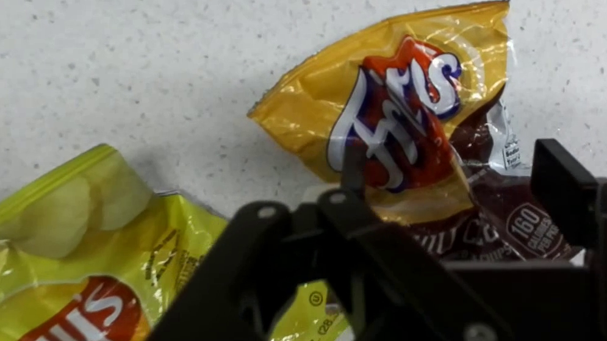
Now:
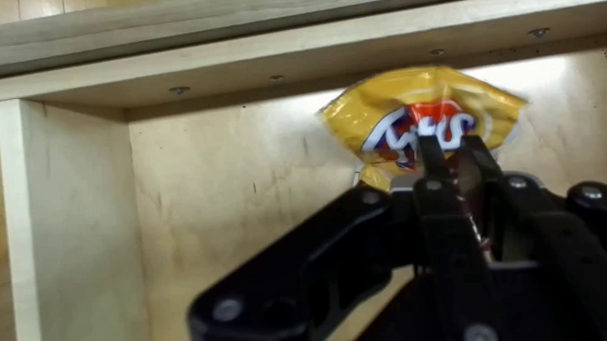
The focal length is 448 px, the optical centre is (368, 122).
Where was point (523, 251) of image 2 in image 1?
on the gripper
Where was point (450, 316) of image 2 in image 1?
on the gripper
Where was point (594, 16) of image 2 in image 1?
out of view
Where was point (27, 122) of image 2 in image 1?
out of view
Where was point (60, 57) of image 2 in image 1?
out of view
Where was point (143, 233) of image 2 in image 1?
out of view
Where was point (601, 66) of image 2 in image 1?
out of view
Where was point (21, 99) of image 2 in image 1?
out of view
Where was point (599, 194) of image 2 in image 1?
on the gripper
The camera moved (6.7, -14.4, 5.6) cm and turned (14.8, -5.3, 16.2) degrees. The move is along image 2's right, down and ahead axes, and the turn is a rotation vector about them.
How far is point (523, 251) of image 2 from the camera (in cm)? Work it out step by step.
Match in image 1: it moves with the camera, so can't triangulate
Depth ≈ 10.7 cm
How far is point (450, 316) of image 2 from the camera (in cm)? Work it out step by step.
Match in image 1: it moves with the camera, so can't triangulate
Depth ≈ 7.3 cm
